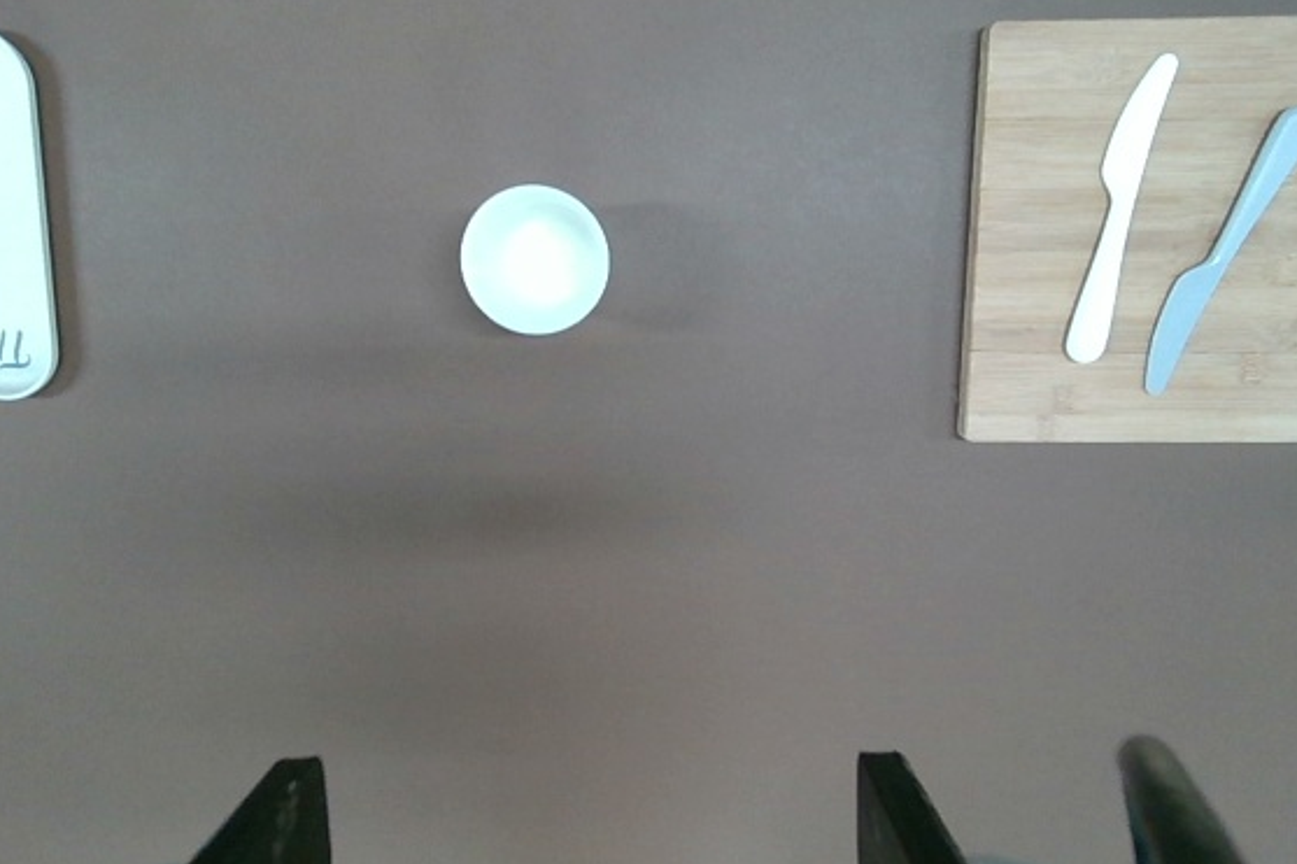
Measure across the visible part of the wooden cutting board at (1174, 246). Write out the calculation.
Physical span ~ 23.6 cm
Edge pixels: (1174, 22), (1174, 438)
Span in the image = 438 - 22 = 416 px
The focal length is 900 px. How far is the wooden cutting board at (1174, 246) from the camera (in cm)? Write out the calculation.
Depth = focal length * physical span / span in the image = 900 * 23.6 / 416 = 51.1 cm
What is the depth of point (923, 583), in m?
0.58
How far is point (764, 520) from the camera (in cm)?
57.1
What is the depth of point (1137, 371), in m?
0.53
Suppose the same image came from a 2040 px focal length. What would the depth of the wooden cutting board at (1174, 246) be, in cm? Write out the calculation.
Depth = focal length * physical span / span in the image = 2040 * 23.6 / 416 = 115.7 cm
